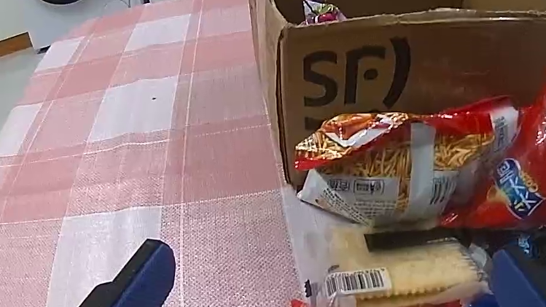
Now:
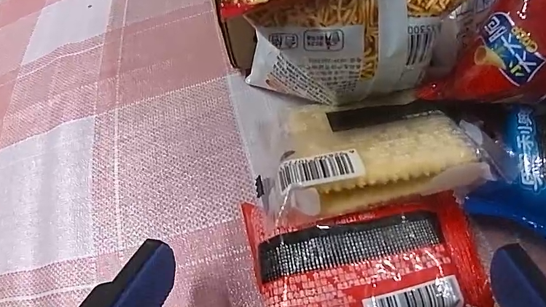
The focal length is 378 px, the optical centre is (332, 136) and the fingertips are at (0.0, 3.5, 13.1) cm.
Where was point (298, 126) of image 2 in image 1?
[341, 243]
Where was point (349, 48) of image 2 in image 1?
[387, 193]
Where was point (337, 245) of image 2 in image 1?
out of view
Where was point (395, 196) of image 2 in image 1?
[413, 304]
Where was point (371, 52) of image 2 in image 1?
[404, 196]
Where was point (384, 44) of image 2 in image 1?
[414, 190]
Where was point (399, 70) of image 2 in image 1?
[424, 207]
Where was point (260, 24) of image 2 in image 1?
[322, 172]
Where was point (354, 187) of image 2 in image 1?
[382, 296]
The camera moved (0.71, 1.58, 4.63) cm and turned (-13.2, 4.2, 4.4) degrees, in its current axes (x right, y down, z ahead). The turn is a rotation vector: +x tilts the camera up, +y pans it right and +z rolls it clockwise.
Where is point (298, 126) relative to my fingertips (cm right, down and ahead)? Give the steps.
Match in image 1: (341, 243)
Lens distortion: too large to triangulate
Depth by eye ≈ 15.9 cm
Right of the camera = (x − centre x) × depth / focal length = (298 − 332) × 15.9 / 378 = -1.4 cm
Down from the camera = (y − centre y) × depth / focal length = (126 − 136) × 15.9 / 378 = -0.4 cm
Offset = (right, down, depth) − fingertips = (-1.4, -0.4, 15.9) − (0.0, 3.5, 13.1) = (-1.4, -3.9, 2.8) cm
Between the fingers? no
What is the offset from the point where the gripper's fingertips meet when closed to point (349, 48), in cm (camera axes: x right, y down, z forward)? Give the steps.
Match in image 1: (387, 193)
Lens distortion: small
With the camera's turn undone = (387, 193) rotated by (13.2, -4.2, -4.4) degrees = (359, 102)
Shift in y = 102 − 48 = 54 px
Pixels from centre = 102 − 136 = -34 px
Depth = (focal length × move down − pixels from centre × move ahead) / shift = (378 × 1.58 − (-34) × 4.63) / 54 = (597.24 − (-157.42)) / 54 = 754.66 / 54 = 14.0 cm
Right of the camera = (x − centre x) × depth / focal length = (349 − 332) × 14.0 / 378 = 0.6 cm
Down from the camera = (y − centre y) × depth / focal length = (48 − 136) × 14.0 / 378 = -3.3 cm
Offset = (right, down, depth) − fingertips = (0.6, -3.3, 14.0) − (0.0, 3.5, 13.1) = (0.6, -6.8, 0.9) cm
Between the fingers? no
